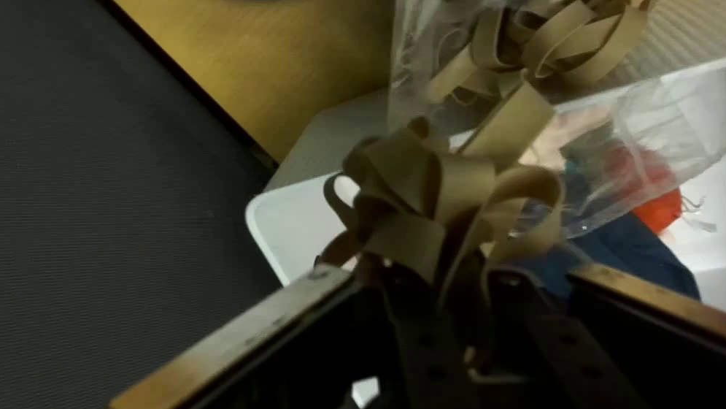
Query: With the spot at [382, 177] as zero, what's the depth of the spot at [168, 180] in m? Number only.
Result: 0.339
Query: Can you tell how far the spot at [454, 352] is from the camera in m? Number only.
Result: 0.093
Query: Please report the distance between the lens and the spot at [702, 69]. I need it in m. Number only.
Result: 0.265
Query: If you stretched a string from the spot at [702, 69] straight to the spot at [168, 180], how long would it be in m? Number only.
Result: 0.403
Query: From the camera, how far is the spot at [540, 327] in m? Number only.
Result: 0.102
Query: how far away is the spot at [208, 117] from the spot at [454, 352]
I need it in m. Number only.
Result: 0.473
